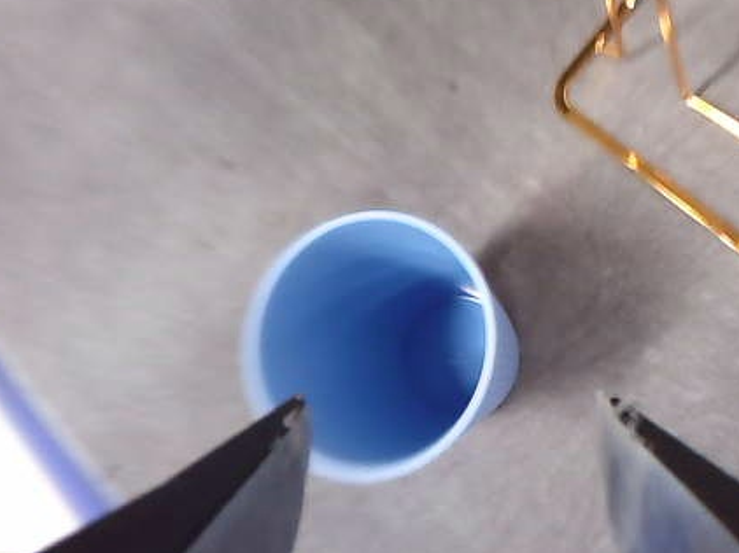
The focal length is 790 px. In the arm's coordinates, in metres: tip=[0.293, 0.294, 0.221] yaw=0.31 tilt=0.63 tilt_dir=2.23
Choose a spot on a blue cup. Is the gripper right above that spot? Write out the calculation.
Blue cup: pixel (377, 321)
Where the gripper would land: (580, 433)
Gap right in the picture ≈ -0.079 m
Gap up in the picture ≈ 0.044 m
Picture right, in the arm's axes = (cos(yaw), sin(yaw)) = (cos(0.31), sin(0.31)) = (0.952, 0.305)
Picture up, in the arm's axes = (-sin(yaw), cos(yaw)) = (-0.305, 0.952)
Move = gap right × picture right + gap up × picture up = -0.079 × (0.952, 0.305) + 0.044 × (-0.305, 0.952) = (-0.089, 0.018) m
Target = tip + move = (0.293, 0.294) + (-0.089, 0.018) = (0.204, 0.312) m
Distance to move = √((-0.089)² + 0.018²) = 0.091 m
Lined up (within 0.02 m)? 0.091 ≥ 0.02, so no
